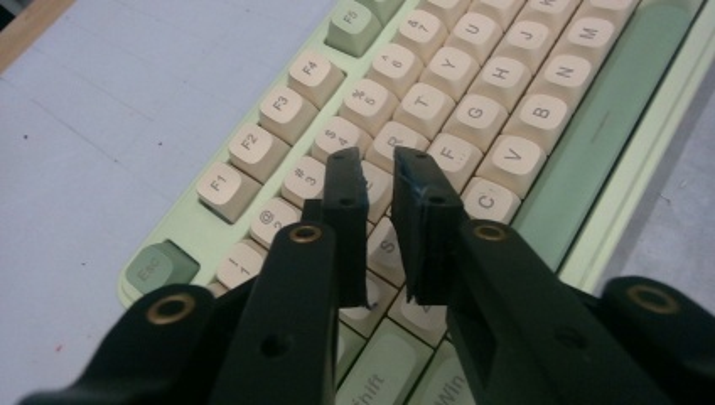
Operator: between the keyboard at (x=473, y=110) and the spot at (x=437, y=390) which is further from camera
Robot: The keyboard at (x=473, y=110)
Operator: Checking: how far is the spot at (x=307, y=149) from my camera right now? Roughly is fine. Don't use digits.
Robot: One hundred thirty-seven millimetres
Operator: Find the distance between the spot at (x=695, y=280) and the camera. Roughly is fine. Don't use digits.
Robot: One hundred twenty-one millimetres
Operator: Seen from the camera, which is farther off, the spot at (x=429, y=280) or the spot at (x=639, y=59)?
Robot: The spot at (x=639, y=59)
Operator: what depth is the spot at (x=248, y=149) at
Roughly is fine. Don't use digits.
Robot: One hundred thirty-six millimetres
Operator: Find the distance between the spot at (x=695, y=280) and the keyboard at (x=473, y=110). Roughly is fine. Don't use digits.
Robot: Ninety-three millimetres
Operator: If I'm looking through this camera, how far away is the spot at (x=250, y=247)? Roughly is fine. Don't use digits.
Robot: One hundred twenty-four millimetres
